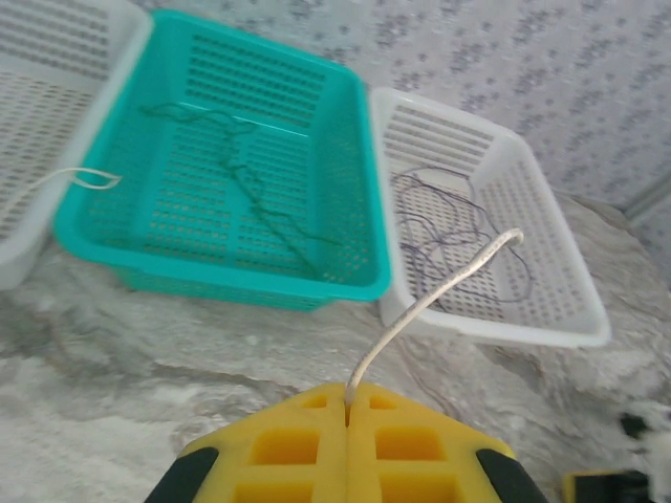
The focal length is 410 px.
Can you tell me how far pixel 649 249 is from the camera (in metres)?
0.840

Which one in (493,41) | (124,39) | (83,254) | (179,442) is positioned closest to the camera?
(83,254)

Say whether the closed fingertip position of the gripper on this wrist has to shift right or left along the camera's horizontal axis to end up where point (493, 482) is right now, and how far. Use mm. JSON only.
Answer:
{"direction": "right", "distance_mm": 19}

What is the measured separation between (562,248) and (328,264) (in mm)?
293

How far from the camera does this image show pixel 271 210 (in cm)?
49.2

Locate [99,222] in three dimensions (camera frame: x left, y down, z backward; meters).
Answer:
(0.193, -0.024, -0.327)

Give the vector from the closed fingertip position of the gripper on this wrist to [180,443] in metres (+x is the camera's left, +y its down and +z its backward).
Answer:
(0.129, 0.118, -0.232)

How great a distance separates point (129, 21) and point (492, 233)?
529mm

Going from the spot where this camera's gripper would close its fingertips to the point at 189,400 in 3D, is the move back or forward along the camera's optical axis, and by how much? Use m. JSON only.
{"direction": "forward", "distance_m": 0.253}

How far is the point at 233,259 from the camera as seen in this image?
435 millimetres

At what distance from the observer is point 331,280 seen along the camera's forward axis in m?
0.433

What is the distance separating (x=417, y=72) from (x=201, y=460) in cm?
60.4

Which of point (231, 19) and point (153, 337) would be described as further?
point (231, 19)

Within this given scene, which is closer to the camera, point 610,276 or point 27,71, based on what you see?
point 27,71

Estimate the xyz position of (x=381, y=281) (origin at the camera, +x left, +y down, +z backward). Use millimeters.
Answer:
(-35, 25, -357)

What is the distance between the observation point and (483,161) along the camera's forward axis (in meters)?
0.638

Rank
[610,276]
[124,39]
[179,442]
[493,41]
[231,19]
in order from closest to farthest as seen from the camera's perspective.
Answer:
[179,442] < [124,39] < [231,19] < [493,41] < [610,276]

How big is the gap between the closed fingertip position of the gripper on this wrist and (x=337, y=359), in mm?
333

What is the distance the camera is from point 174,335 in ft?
1.217

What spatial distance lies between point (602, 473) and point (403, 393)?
193 mm

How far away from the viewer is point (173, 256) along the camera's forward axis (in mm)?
410

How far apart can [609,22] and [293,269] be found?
53.2cm

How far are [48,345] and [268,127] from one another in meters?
0.373

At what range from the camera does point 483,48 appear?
55.7cm

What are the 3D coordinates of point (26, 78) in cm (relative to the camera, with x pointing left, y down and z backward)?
(35.7, -19.8, -46.3)

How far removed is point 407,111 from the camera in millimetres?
570

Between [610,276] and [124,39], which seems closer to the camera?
[124,39]
